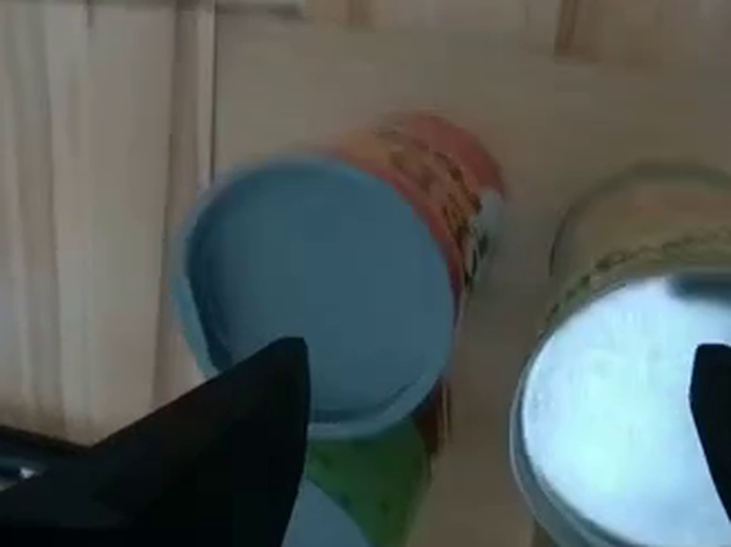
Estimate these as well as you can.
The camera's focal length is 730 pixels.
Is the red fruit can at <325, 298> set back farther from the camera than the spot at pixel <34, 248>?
no

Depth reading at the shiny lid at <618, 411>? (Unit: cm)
13.2 cm

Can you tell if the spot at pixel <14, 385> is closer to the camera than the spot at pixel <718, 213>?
no

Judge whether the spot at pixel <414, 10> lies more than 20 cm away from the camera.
yes

